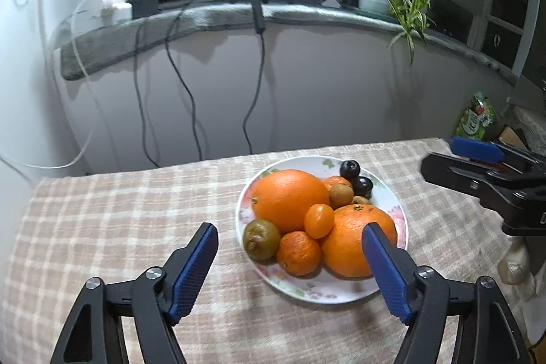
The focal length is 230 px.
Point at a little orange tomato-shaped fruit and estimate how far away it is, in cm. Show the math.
Location: (318, 221)
Edges: (317, 239), (320, 203)
Size in pixels = √((320 − 317)² + (239 − 203)²) = 36 px
True size ≈ 2.9 cm
Depth = focal length × true size ÷ size in pixels = 230 × 2.9 ÷ 36 = 18.5 cm
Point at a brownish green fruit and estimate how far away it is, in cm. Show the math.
Location: (261, 240)
Edges: (243, 234), (278, 247)
Size in pixels = √((278 − 243)² + (247 − 234)²) = 37 px
True size ≈ 3.0 cm
Depth = focal length × true size ÷ size in pixels = 230 × 3.0 ÷ 37 = 18.6 cm
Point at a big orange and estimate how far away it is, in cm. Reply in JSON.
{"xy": [289, 200], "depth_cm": 19.6}
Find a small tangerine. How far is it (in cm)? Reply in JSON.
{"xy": [298, 253], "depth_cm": 17.3}
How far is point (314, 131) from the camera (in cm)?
56.1
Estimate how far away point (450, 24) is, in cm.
118.4
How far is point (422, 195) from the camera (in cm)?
30.0
